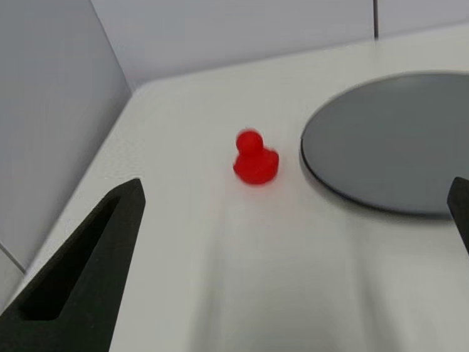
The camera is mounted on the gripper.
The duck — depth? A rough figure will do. 38cm
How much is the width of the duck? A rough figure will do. 4cm
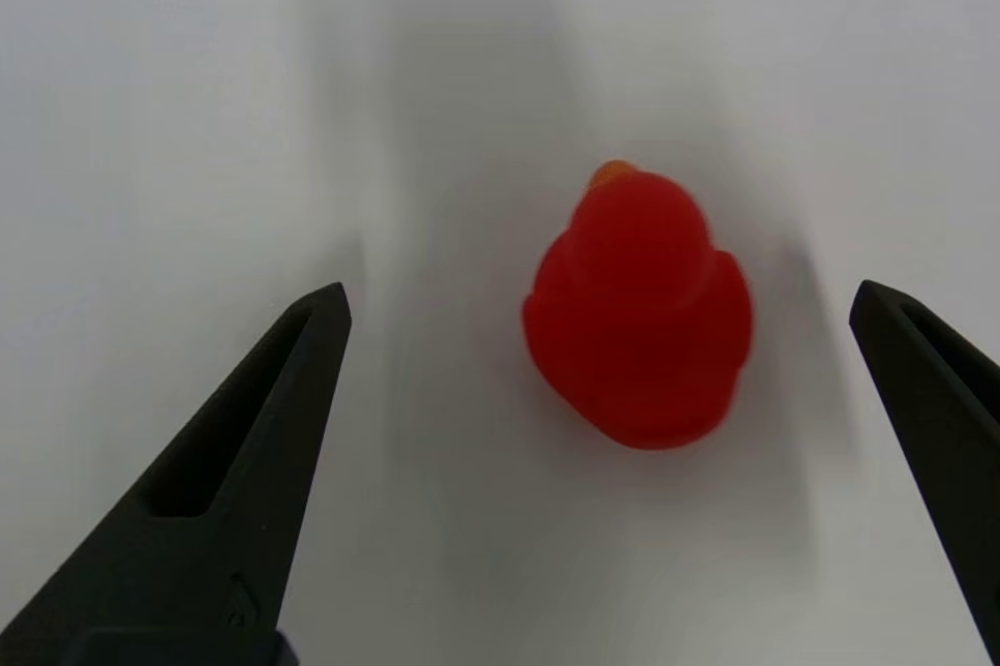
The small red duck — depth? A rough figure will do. 12cm
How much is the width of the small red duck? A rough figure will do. 4cm
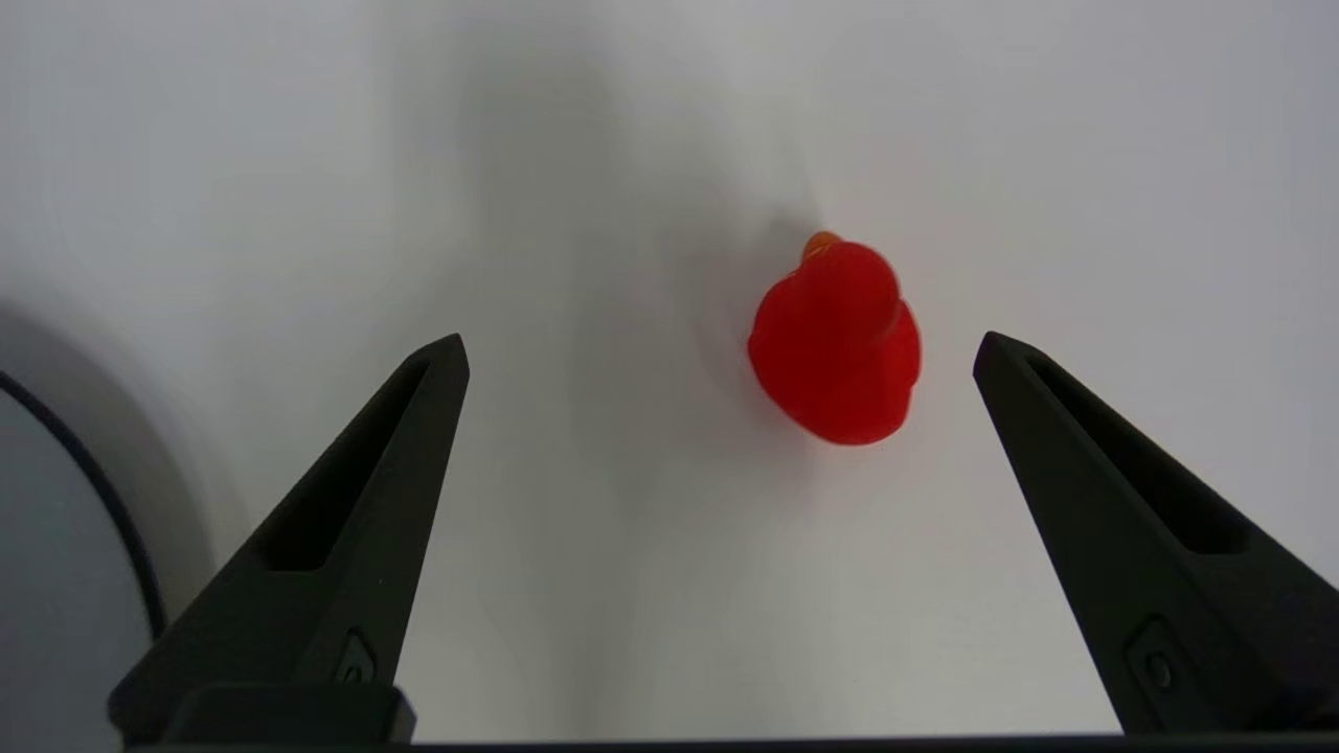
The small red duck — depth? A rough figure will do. 16cm
